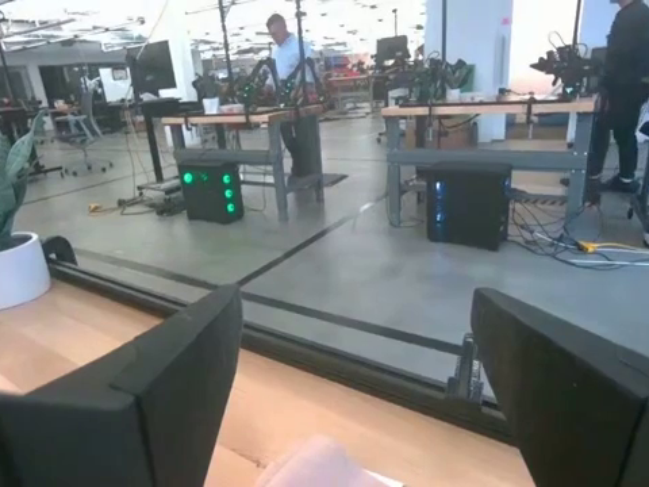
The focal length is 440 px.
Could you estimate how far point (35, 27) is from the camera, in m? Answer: 4.327 meters or so.
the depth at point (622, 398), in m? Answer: It's about 0.063 meters away.
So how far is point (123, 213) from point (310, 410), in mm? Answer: It comes to 4105 millimeters.
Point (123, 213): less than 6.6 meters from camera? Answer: Yep.
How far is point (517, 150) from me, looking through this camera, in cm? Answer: 298.0 centimeters.
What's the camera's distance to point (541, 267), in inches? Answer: The depth is 101.6 inches.
